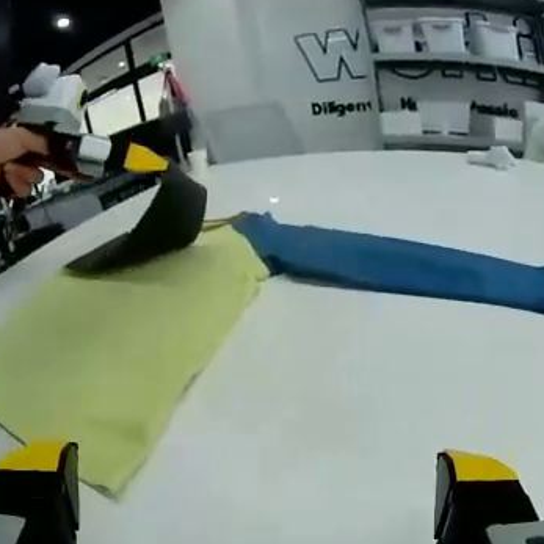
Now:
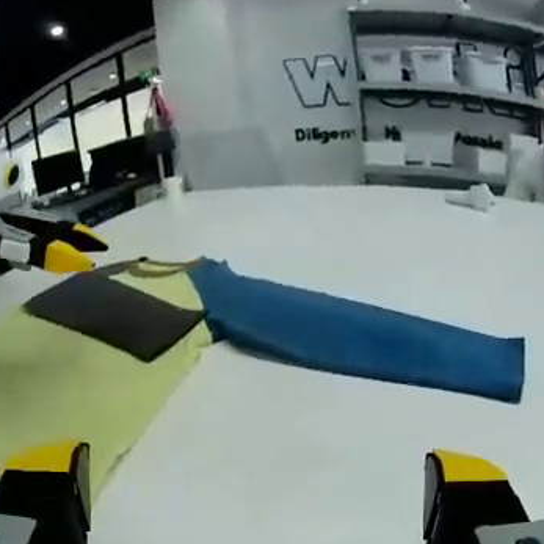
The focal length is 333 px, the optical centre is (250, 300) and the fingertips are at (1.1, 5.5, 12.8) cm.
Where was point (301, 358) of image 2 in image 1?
[357, 282]
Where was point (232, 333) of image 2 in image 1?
[289, 266]
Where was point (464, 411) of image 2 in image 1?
[509, 325]
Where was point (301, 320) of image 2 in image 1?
[351, 254]
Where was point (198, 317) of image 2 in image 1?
[251, 258]
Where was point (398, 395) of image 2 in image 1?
[447, 312]
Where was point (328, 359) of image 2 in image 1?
[381, 282]
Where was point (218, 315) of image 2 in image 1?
[273, 253]
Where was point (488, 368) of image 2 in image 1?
[528, 287]
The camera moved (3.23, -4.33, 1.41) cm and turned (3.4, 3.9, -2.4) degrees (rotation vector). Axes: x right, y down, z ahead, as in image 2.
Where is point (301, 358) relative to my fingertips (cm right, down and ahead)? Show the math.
Same point in image 1: (357, 282)
Lens distortion: small
Corrected for the turn = (357, 282) rotated by (-3.4, -3.9, 2.4) degrees = (333, 306)
Parallax in y = 306 - 358 = -52 px
Pixels from centre = 306 - 300 = 6 px
Depth = (focal length * move down - pixels from centre * move ahead) / parallax = (333 * (-4.33) - 6 * 1.41) / (-52) = (-1441.89 - 8.46) / (-52) = -1450.35 / (-52) = 27.9 cm
Right of the camera: about 4.4 cm
Down from the camera: about 5.0 cm
Offset = (right, down, depth) - fingertips = (4.4, 5.0, 27.9) - (1.1, 5.5, 12.8) = (3.3, -0.5, 15.1) cm
Between the fingers? no
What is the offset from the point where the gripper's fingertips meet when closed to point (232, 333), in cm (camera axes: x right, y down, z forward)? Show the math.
Same point in image 1: (289, 266)
Lens distortion: small
Corrected for the turn = (289, 266) rotated by (-3.4, -3.9, 2.4) degrees = (267, 287)
Parallax in y = 287 - 333 = -46 px
Pixels from centre = 287 - 300 = -13 px
Depth = (focal length * move down - pixels from centre * move ahead) / parallax = (333 * (-4.33) - (-13) * 1.41) / (-46) = (-1441.89 - (-18.33)) / (-46) = -1423.56 / (-46) = 30.9 cm
Right of the camera = (x - centre x) * depth / focal length = (232 - 250) * 30.9 / 333 = -1.7 cm
Down from the camera = (y - centre y) * depth / focal length = (333 - 300) * 30.9 / 333 = 3.1 cm
Offset = (right, down, depth) - fingertips = (-1.7, 3.1, 30.9) - (1.1, 5.5, 12.8) = (-2.8, -2.4, 18.1) cm
Between the fingers? no
